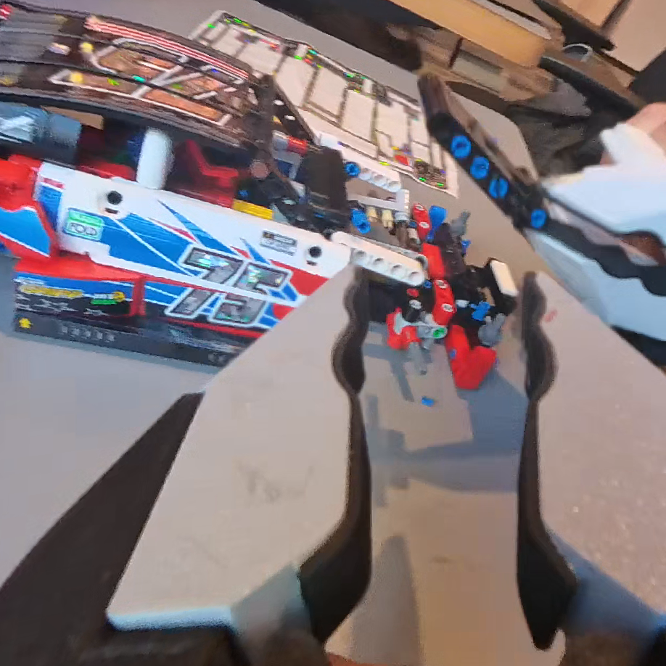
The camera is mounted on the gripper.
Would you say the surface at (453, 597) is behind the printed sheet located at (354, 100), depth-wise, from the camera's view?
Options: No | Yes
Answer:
No
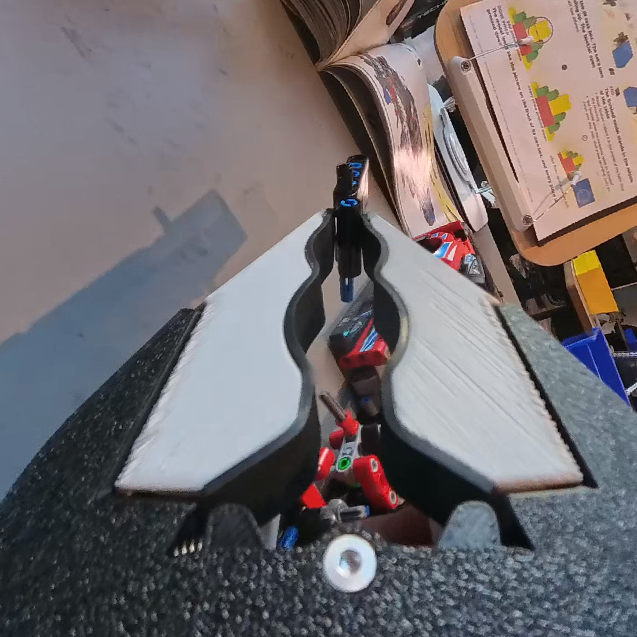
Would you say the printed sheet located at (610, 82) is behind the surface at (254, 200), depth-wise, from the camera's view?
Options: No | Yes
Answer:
Yes
